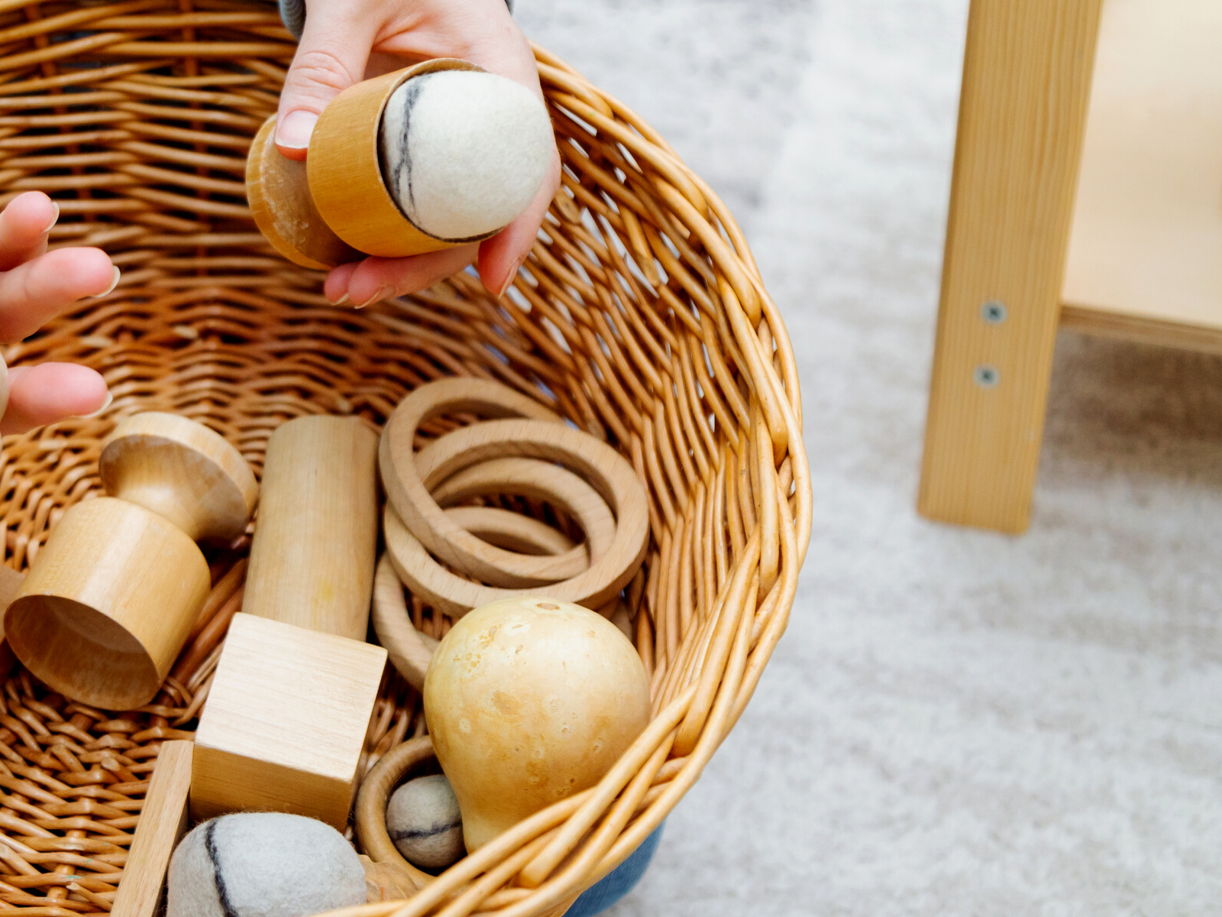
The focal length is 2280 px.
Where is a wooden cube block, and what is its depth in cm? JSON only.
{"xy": [285, 720], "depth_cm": 64.1}
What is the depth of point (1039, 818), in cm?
77.6
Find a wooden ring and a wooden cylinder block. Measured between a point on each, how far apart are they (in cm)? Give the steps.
Wooden ring: pixel (541, 448), depth ≈ 73.1 cm
Wooden cylinder block: pixel (316, 528), depth ≈ 71.2 cm
Gap across the image ≈ 7.6 cm
Depth gap = 73.1 - 71.2 = 1.9 cm
Straight-line distance = √(gap across the image² + depth gap²) = √(7.6² + 1.9²) = 7.8 cm
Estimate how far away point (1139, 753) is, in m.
0.794
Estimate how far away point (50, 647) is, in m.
0.710
